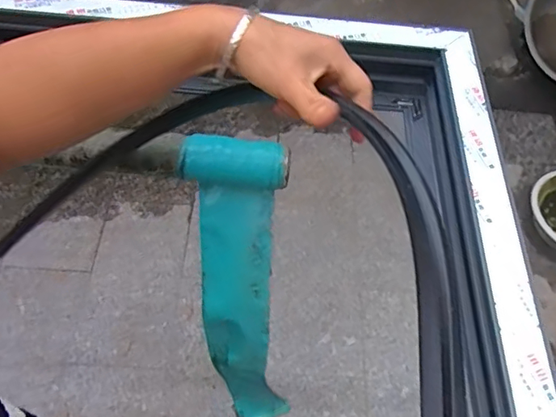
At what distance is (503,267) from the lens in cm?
40.0

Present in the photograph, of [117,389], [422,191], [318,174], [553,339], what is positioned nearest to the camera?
[422,191]

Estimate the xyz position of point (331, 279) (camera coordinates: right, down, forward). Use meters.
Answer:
(0.174, 0.232, 1.633)

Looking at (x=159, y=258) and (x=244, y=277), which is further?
(x=159, y=258)

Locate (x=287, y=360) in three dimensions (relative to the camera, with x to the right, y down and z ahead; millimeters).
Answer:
(26, 452, 1474)

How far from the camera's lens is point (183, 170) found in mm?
555

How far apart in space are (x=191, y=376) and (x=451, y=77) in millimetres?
1196

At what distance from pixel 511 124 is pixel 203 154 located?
1844 millimetres

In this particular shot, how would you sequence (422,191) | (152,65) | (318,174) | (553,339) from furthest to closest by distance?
(318,174)
(553,339)
(152,65)
(422,191)

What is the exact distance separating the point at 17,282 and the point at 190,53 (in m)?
1.46

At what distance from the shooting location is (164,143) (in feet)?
1.82

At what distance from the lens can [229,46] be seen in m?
0.38

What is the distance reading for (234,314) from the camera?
0.65m

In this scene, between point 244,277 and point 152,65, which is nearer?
point 152,65

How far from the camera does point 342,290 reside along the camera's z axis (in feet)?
5.30

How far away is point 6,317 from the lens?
1.52 meters

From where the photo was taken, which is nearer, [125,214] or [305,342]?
[305,342]

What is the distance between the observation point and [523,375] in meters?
0.35

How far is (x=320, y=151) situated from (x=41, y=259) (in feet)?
3.43

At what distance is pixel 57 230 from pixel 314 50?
1.51 m

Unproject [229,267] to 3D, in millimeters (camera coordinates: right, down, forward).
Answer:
(-61, 75, 629)

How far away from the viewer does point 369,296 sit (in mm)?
1608

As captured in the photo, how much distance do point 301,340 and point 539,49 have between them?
1.66m
